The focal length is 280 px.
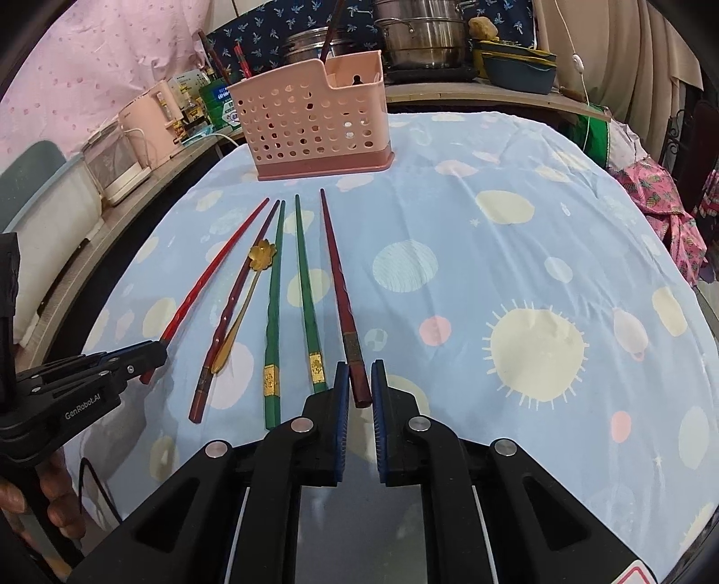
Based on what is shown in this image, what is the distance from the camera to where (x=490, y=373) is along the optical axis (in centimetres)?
13.3

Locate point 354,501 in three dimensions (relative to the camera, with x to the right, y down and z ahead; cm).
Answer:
(-0.3, 9.3, 10.7)

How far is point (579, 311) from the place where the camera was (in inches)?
5.48

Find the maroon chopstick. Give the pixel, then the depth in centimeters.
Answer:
[336, 274], 18.9 centimeters

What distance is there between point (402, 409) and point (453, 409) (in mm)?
55

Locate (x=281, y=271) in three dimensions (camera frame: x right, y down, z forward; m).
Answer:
(-0.063, -0.025, 0.213)

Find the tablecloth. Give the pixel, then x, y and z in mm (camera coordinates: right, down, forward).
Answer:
(517, 252), at (113, -36, 177)

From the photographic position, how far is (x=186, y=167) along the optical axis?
0.509 meters

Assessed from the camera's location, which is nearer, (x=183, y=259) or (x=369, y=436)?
(x=369, y=436)

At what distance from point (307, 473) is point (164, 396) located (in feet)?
0.540

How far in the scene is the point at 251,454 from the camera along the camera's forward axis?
68 millimetres

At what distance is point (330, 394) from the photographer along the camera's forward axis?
3.70 inches

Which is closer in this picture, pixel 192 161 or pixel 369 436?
pixel 369 436

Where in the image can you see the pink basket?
(310,130)

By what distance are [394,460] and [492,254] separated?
0.162 m

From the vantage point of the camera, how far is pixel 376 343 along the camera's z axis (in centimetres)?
15.9

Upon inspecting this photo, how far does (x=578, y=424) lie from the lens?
102 mm

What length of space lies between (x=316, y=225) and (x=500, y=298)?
165 mm

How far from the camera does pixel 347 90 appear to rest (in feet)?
0.740

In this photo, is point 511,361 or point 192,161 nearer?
point 511,361
